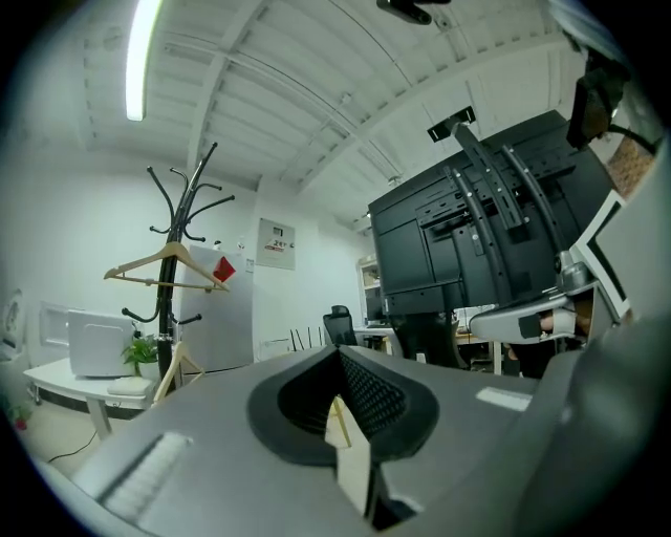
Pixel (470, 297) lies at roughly 45.4cm from the camera.
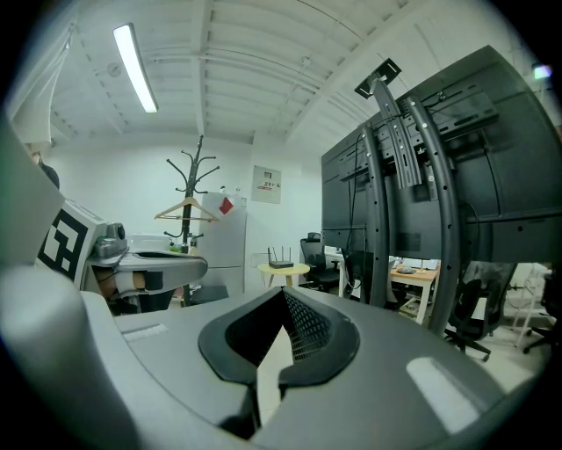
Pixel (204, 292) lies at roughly 104.3cm from the camera.
